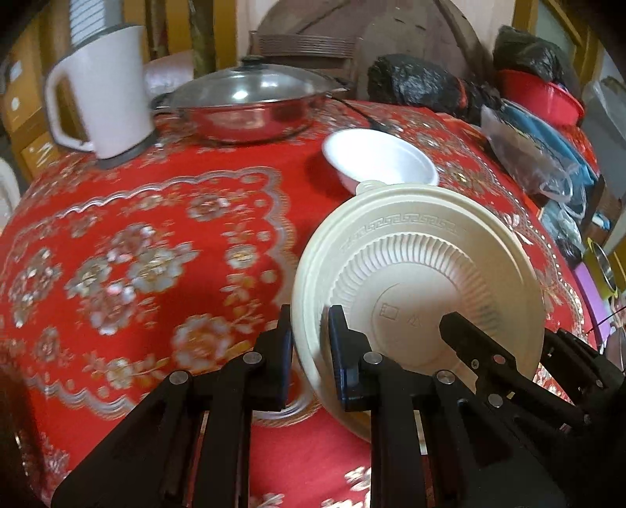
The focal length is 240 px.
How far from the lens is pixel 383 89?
567mm

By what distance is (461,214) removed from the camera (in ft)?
0.444

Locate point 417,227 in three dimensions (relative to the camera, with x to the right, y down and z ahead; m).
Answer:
(0.072, -0.019, 0.150)

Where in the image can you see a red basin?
[540, 98]

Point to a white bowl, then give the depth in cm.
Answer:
(380, 160), 28.2 cm

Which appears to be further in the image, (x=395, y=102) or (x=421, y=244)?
(x=395, y=102)

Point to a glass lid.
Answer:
(250, 98)

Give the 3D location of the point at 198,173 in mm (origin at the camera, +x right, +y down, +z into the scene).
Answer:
(-144, -106, 274)

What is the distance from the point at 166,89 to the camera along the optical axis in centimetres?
60.1

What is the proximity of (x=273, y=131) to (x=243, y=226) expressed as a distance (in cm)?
15.8

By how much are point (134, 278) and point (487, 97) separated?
1.121 meters

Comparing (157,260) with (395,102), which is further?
(395,102)

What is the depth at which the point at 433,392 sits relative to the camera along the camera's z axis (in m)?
0.062

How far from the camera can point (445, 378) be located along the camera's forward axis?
63mm

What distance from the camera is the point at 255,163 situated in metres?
0.290

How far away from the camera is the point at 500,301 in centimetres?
12.3

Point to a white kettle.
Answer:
(102, 90)

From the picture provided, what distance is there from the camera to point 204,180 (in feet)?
0.870

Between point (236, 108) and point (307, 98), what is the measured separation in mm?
89

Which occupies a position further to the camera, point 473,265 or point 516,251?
point 473,265

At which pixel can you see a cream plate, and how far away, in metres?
(423, 274), 0.157 metres

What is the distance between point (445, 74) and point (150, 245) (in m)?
0.894
